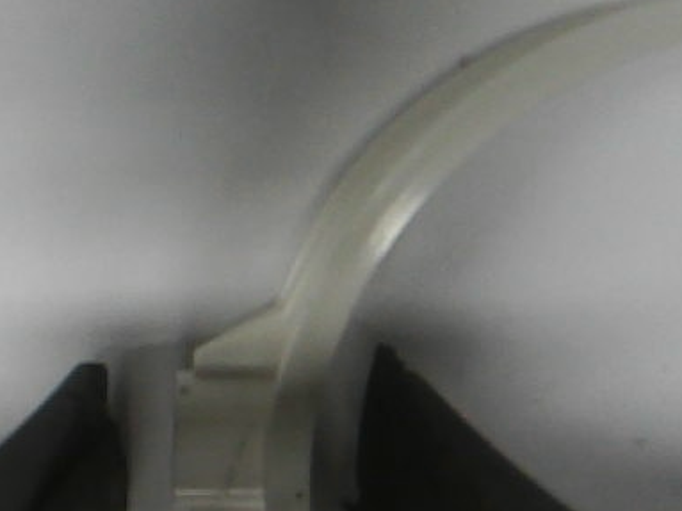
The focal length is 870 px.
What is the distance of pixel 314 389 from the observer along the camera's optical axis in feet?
0.37

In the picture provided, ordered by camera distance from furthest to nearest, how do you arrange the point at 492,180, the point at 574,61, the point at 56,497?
1. the point at 492,180
2. the point at 574,61
3. the point at 56,497

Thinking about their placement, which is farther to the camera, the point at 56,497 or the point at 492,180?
the point at 492,180

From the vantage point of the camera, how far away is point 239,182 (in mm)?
122

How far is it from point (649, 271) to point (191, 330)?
68 millimetres

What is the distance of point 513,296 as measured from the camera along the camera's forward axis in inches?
5.22

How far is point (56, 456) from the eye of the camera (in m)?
0.09

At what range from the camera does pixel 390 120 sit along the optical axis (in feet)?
0.41

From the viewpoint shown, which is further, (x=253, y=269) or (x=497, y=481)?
(x=253, y=269)

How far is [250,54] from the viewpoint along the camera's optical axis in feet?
0.39

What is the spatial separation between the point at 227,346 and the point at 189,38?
4.2 centimetres

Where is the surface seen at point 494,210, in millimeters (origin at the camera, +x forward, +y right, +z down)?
(129, 22, -7)

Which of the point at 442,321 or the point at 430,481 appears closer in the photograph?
the point at 430,481

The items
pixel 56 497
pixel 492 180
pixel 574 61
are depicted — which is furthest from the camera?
pixel 492 180

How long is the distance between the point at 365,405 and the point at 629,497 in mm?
47

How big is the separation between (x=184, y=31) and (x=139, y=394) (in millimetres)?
52

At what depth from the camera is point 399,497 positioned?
112mm

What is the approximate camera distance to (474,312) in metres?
0.13

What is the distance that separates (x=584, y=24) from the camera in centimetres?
10.9

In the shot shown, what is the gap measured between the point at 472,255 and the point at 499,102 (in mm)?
30

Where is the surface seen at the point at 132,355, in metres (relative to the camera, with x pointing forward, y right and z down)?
(0.124, -0.030, 0.014)

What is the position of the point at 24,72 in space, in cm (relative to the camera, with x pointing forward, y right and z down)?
(11.5, -4.3, -2.5)

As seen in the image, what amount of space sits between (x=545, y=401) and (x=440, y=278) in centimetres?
2.6
